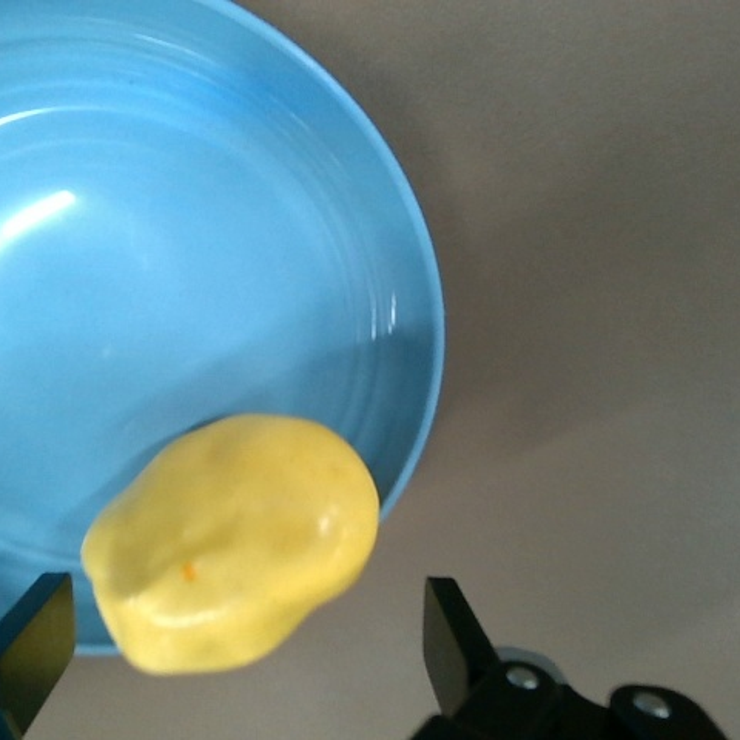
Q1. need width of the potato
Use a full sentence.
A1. Width-wise, the potato comes in at 0.089 m.

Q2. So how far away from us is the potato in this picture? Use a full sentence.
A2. The potato appears at a camera distance of 0.161 m.

